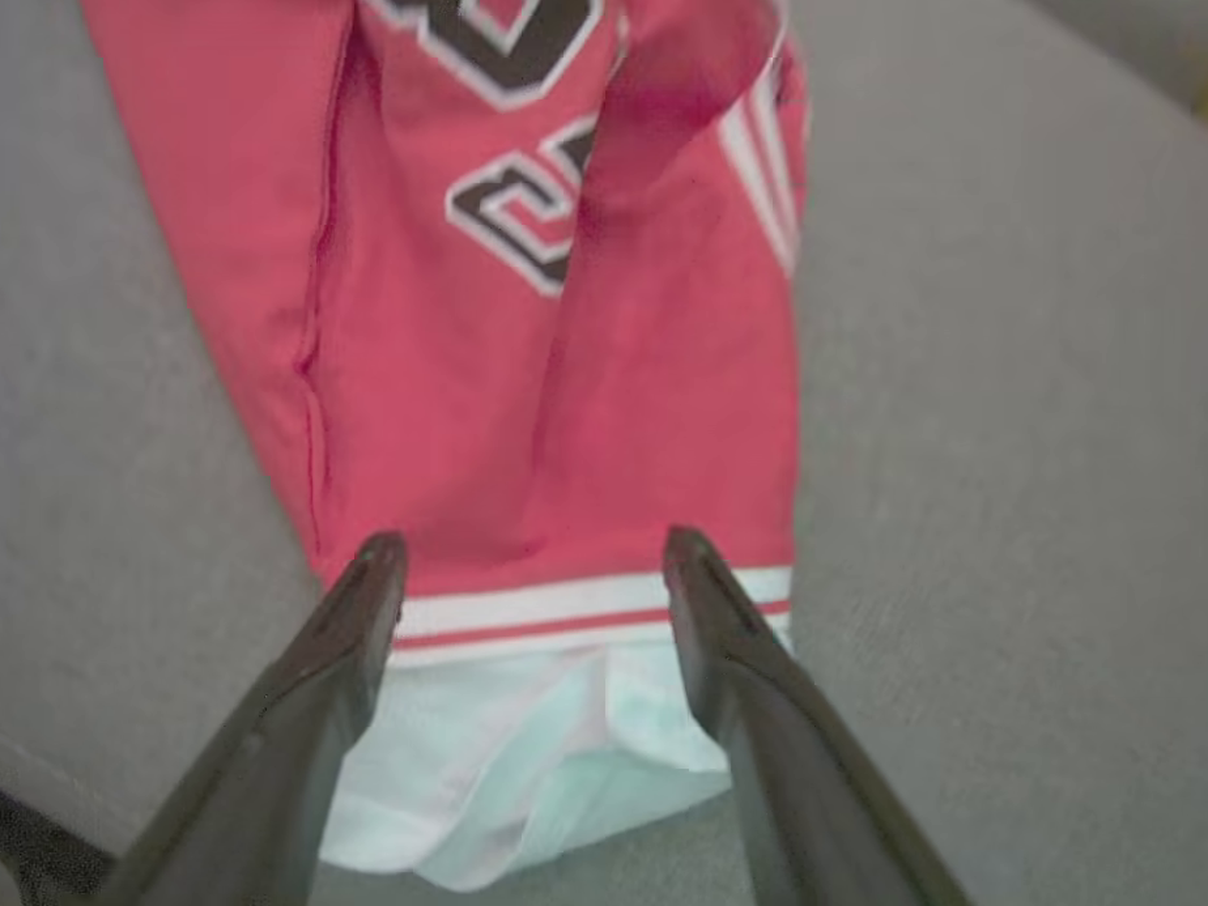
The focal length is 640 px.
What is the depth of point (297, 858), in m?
0.067
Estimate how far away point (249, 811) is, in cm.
6.4
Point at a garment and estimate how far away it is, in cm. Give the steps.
Pixel: (469, 405)
Edges: (252, 438), (793, 285)
Span in the image = sqrt((793 - 252)^2 + (438 - 285)^2) = 562 px
Actual span ≈ 14.9 cm
Distance from the camera = focal length * actual span / span in the image = 640 * 14.9 / 562 = 17.0 cm
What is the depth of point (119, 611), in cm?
17.5
